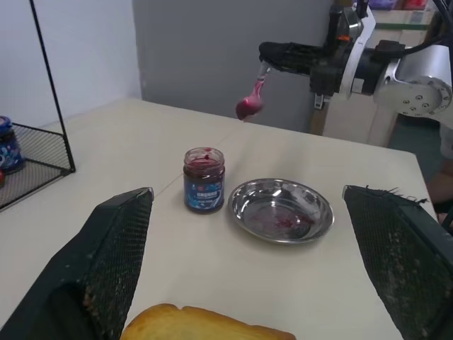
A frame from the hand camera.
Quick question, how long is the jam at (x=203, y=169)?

8.6 cm.

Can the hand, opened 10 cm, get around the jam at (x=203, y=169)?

Yes.

